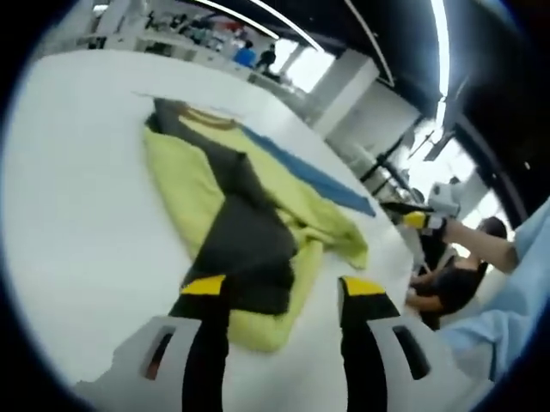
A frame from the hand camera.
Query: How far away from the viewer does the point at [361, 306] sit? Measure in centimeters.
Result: Around 7.4 cm.
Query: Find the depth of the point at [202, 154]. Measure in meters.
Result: Around 0.185 m.
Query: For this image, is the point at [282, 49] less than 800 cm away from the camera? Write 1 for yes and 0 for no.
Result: 1
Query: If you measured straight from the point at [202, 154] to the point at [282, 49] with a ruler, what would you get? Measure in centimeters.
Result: Around 633.7 cm.
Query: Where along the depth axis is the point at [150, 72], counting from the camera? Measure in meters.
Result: Around 0.326 m.
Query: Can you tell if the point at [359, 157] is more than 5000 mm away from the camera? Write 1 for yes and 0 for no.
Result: 0
